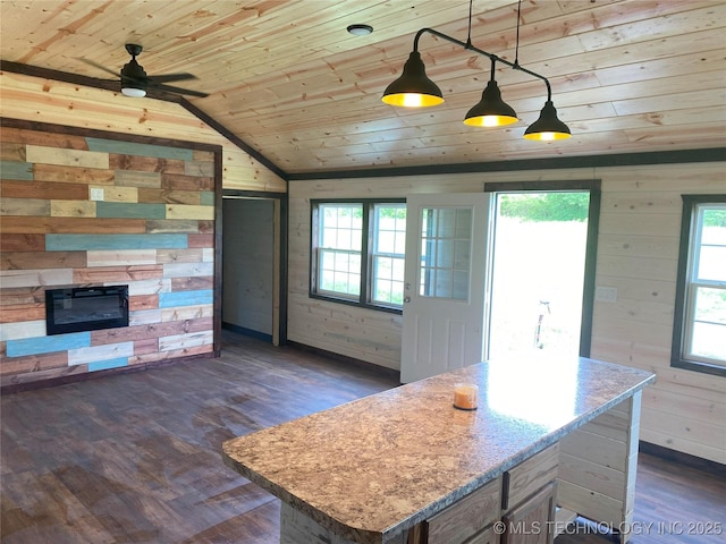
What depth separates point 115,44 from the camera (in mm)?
4008

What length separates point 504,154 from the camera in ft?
15.3

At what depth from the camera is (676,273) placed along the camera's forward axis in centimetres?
383

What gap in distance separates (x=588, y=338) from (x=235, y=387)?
3398 millimetres

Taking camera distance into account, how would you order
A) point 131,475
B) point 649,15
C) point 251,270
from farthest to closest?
point 251,270
point 131,475
point 649,15

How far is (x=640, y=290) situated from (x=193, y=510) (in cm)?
354

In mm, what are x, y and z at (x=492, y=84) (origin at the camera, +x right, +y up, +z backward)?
(573, 828, -2277)

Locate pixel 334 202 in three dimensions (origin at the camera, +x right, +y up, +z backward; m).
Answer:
(-0.36, 0.86, -6.39)

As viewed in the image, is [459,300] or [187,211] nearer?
[459,300]

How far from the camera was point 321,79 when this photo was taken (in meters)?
4.38

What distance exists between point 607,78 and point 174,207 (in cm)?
452

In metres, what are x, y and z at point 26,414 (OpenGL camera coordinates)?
(-2.88, -1.22, -4.42)

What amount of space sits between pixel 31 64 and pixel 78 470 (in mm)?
3669

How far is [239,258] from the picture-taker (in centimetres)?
791

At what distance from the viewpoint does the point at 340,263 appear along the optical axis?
21.6 feet

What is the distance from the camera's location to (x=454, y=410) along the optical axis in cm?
216

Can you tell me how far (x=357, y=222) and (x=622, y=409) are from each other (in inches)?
162

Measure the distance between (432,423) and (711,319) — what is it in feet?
9.38

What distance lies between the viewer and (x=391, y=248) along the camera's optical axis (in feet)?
19.7

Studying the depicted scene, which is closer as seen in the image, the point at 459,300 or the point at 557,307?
the point at 459,300

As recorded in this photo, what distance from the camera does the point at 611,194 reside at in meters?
4.14

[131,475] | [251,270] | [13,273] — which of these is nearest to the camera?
[131,475]
